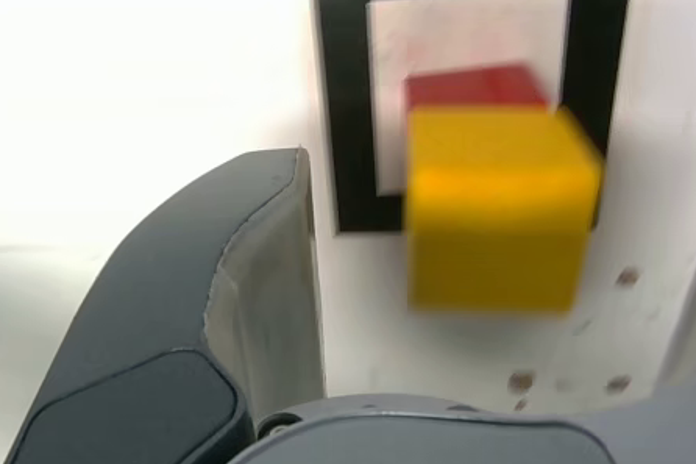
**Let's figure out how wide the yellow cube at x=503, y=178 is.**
Roughly 0.041 meters

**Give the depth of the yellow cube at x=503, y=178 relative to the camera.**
Roughly 0.135 meters

